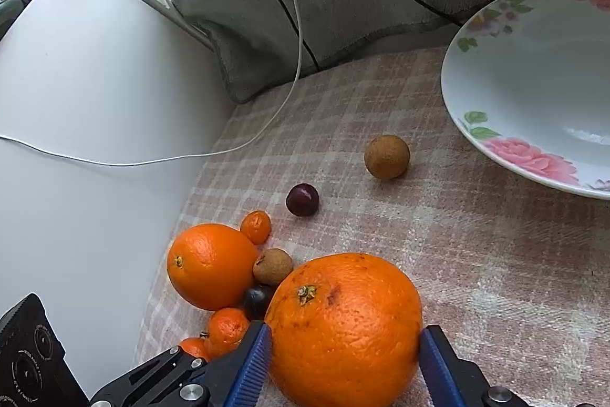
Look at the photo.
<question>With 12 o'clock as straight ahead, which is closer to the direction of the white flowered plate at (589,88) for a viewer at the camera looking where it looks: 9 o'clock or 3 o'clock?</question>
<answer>3 o'clock</answer>
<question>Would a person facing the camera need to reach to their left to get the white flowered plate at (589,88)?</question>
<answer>Yes</answer>
